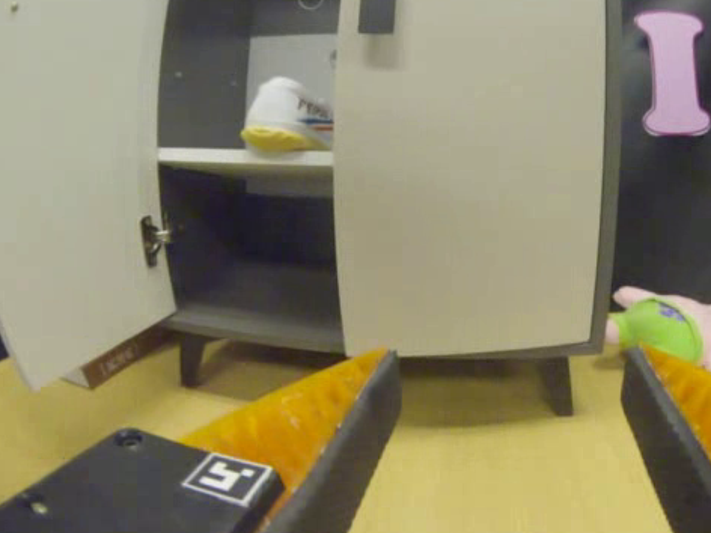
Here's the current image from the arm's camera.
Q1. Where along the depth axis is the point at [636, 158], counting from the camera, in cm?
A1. Roughly 70 cm from the viewpoint.

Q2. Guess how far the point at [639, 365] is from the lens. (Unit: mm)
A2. Depth: 124 mm.

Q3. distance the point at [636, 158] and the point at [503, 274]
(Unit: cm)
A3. Straight line: 51 cm.

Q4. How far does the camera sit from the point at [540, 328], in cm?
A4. 41 cm.

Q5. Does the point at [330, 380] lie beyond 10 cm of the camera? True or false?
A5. True.

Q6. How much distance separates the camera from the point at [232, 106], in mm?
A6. Its depth is about 594 mm.

